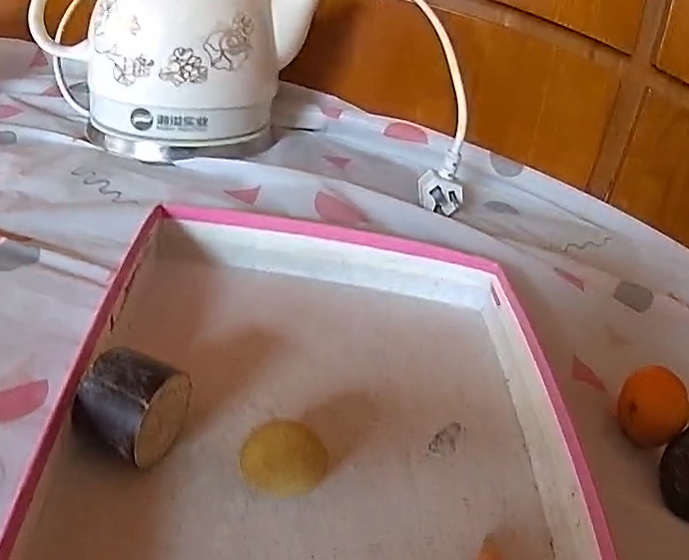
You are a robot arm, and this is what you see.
Q: Compute the depth of pixel <542, 303> in camera coordinates.
A: Its depth is about 379 millimeters.
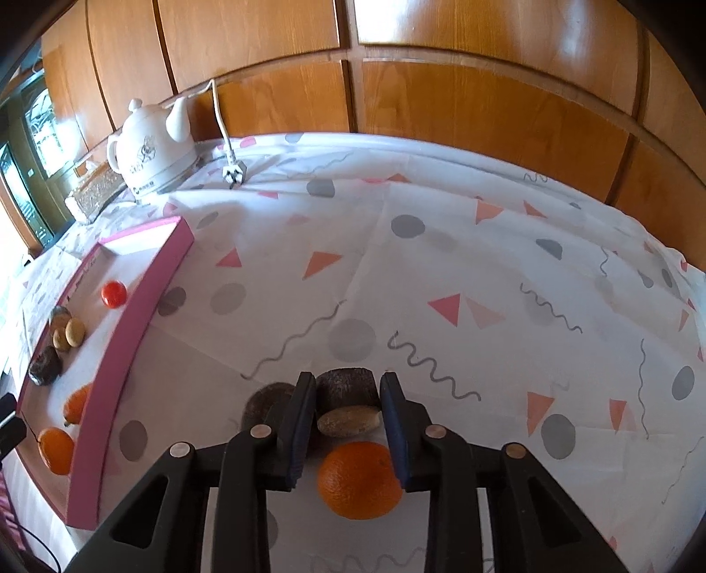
Q: Compute the depth of pixel <465, 426> in camera coordinates.
A: Its depth is about 133 millimeters.
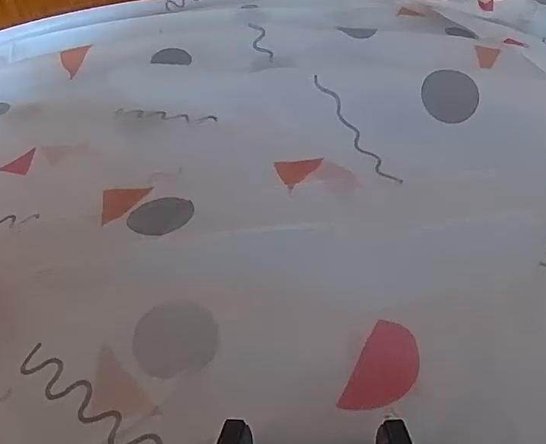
Q: Compute the depth of pixel <476, 97> in camera coordinates.
A: Its depth is about 232 millimeters.
